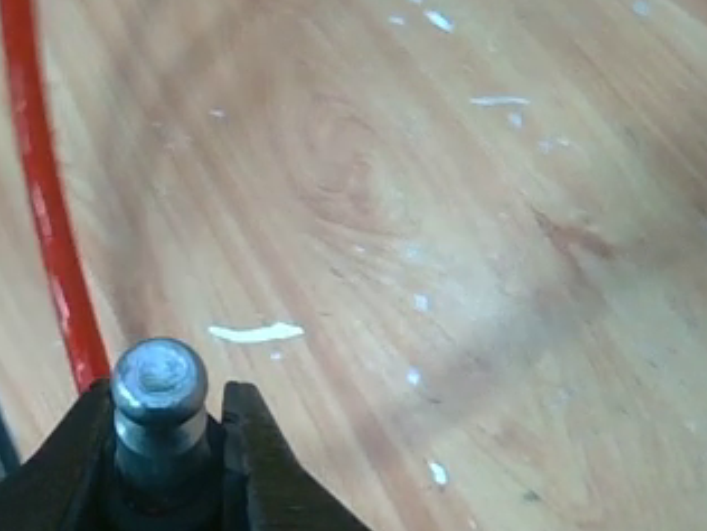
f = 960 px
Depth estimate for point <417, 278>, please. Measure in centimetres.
27.4 centimetres
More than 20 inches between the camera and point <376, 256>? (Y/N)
N
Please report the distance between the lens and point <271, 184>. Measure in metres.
0.300 metres
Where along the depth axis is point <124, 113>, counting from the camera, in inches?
13.1 inches
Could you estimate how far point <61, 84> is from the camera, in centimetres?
35.0 centimetres
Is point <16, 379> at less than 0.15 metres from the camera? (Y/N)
N
